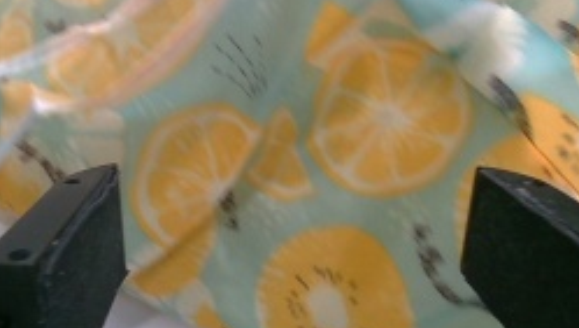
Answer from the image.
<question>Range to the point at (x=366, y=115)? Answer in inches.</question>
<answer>5.7</answer>
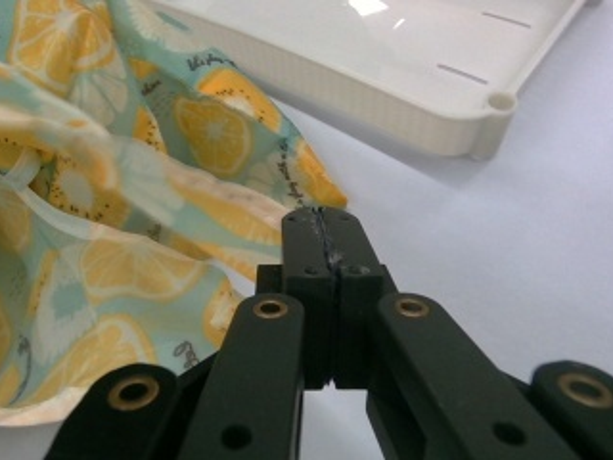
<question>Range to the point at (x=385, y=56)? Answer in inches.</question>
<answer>11.8</answer>
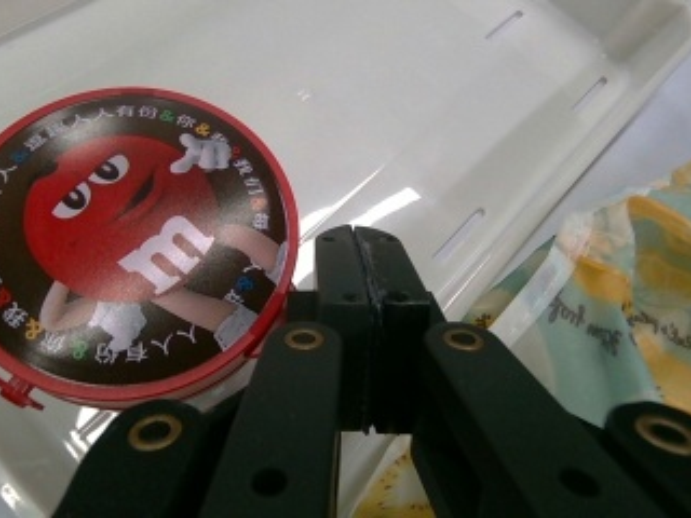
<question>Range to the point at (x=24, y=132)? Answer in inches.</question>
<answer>3.7</answer>
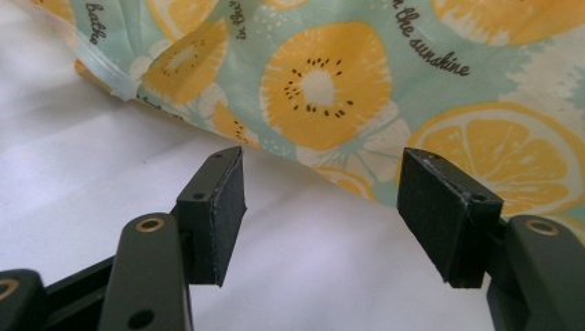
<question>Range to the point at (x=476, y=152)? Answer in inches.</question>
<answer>3.4</answer>
